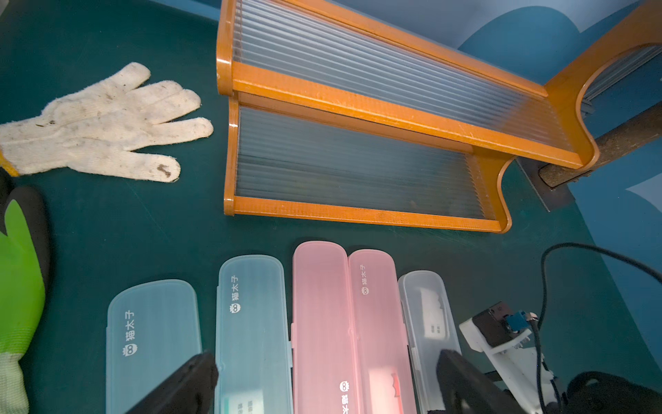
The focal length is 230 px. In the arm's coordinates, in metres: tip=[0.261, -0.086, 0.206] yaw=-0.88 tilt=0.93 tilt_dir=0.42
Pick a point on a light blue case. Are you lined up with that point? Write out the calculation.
Light blue case: at (253, 347)
Going straight down, the gripper lands at: (272, 340)
Gap right in the image: about -0.019 m
Gap up in the image: about -0.005 m
Image right, in the arm's axes = (cos(yaw), sin(yaw)) = (cos(-0.88), sin(-0.88)) = (0.637, -0.771)
Image up, in the arm's axes = (-sin(yaw), cos(yaw)) = (0.771, 0.637)
Move = gap right * image right + gap up * image up = -0.019 * (0.637, -0.771) + (-0.005) * (0.771, 0.637) = (-0.016, 0.011) m
Target = tip + move = (0.261, -0.086) + (-0.016, 0.011) = (0.245, -0.075) m
Distance to move = sqrt((-0.016)^2 + 0.011^2) = 0.019 m
Lined up (within 0.02 m)? 0.019 < 0.02, so yes
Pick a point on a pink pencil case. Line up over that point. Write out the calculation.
Pink pencil case: at (352, 374)
Going straight down, the gripper lands at: (272, 340)
Gap right in the image: about 0.096 m
Gap up in the image: about -0.035 m
Image right, in the arm's axes = (cos(yaw), sin(yaw)) = (cos(-0.88), sin(-0.88)) = (0.637, -0.771)
Image up, in the arm's axes = (-sin(yaw), cos(yaw)) = (0.771, 0.637)
Move = gap right * image right + gap up * image up = 0.096 * (0.637, -0.771) + (-0.035) * (0.771, 0.637) = (0.034, -0.096) m
Target = tip + move = (0.261, -0.086) + (0.034, -0.096) = (0.295, -0.182) m
Distance to move = sqrt(0.034^2 + (-0.096)^2) = 0.102 m
Lined up before moving (within 0.02 m)? 0.102 >= 0.02, so no
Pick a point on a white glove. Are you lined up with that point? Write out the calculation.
White glove: at (86, 132)
Going straight down, the gripper lands at: (272, 340)
Gap right in the image: about -0.229 m
Gap up in the image: about 0.208 m
Image right, in the arm's axes = (cos(yaw), sin(yaw)) = (cos(-0.88), sin(-0.88)) = (0.637, -0.771)
Image up, in the arm's axes = (-sin(yaw), cos(yaw)) = (0.771, 0.637)
Move = gap right * image right + gap up * image up = -0.229 * (0.637, -0.771) + 0.208 * (0.771, 0.637) = (0.014, 0.309) m
Target = tip + move = (0.261, -0.086) + (0.014, 0.309) = (0.275, 0.223) m
Distance to move = sqrt(0.014^2 + 0.309^2) = 0.309 m
Lined up (within 0.02 m)? 0.309 >= 0.02, so no
